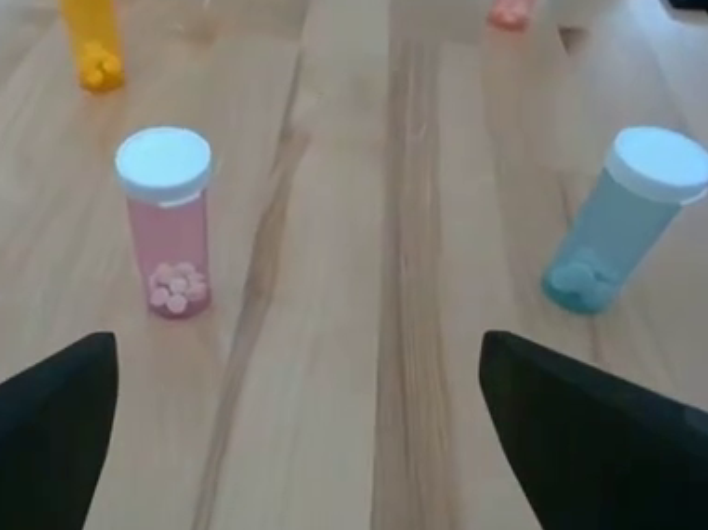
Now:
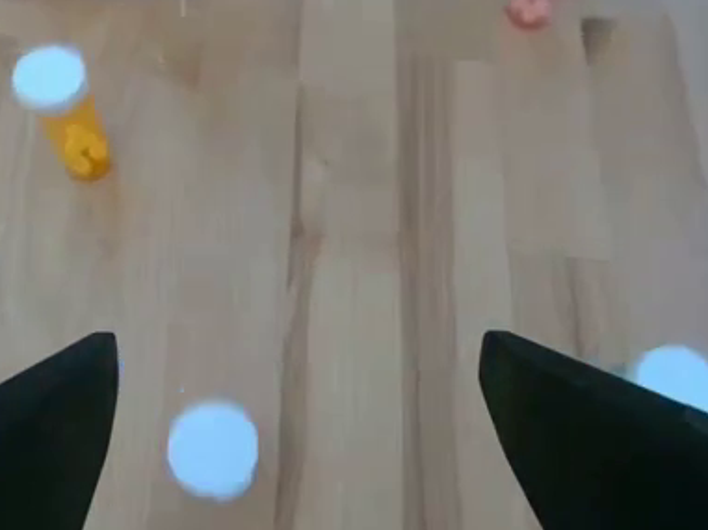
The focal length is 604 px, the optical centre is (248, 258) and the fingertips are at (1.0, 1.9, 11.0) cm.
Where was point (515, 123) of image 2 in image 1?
[499, 83]
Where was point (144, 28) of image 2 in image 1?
[171, 10]
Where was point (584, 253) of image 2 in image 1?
[572, 169]
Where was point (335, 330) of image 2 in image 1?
[316, 200]
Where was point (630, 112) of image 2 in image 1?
[610, 85]
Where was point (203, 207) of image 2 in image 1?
[199, 116]
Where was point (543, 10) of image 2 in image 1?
[522, 12]
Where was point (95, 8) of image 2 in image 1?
out of view
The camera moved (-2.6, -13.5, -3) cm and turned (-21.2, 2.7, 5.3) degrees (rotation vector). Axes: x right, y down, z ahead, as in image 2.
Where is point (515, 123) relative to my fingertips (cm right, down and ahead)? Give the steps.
Match in image 1: (499, 83)
Lens distortion: small
Without the rotation = (499, 83) rotated by (21.2, -2.7, -5.3) degrees = (484, -224)
Shift in y = -224 - 123 = -347 px
Pixels from centre = -224 - 258 = -482 px
Depth = (focal length · move down - pixels from centre · move ahead) / shift = (604 · (-13.5) - (-482) · (-3)) / (-347) = (-8154 - 1446) / (-347) = -9600 / (-347) = 27.7 cm
Right of the camera ≈ 12.4 cm
Down from the camera ≈ -6.2 cm
Offset = (right, down, depth) - fingertips = (12.4, -6.2, 27.7) - (1.0, 1.9, 11.0) = (11.4, -8.1, 16.7) cm
If I closed now, would that point be between the fingertips? no
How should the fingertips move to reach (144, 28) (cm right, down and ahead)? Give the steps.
Match in image 1: (171, 10)
Lens distortion: small
Without the rotation = (171, 10) rotated by (21.2, -2.7, -5.3) degrees = (75, -306)
Shift in y = -306 - 28 = -334 px
Pixels from centre = -306 - 258 = -564 px
Depth = (focal length · move down - pixels from centre · move ahead) / shift = (604 · (-13.5) - (-564) · (-3)) / (-334) = (-8154 - 1692) / (-334) = -9846 / (-334) = 29.5 cm
Right of the camera = (x - centre x) · depth / focal length = (144 - 248) · 29.5 / 604 = -5.1 cm
Down from the camera = (y - centre y) · depth / focal length = (28 - 258) · 29.5 / 604 = -11.2 cm
Offset = (right, down, depth) - fingertips = (-5.1, -11.2, 29.5) - (1.0, 1.9, 11.0) = (-6.1, -13.1, 18.5) cm
If I closed now, would that point be between the fingertips? no
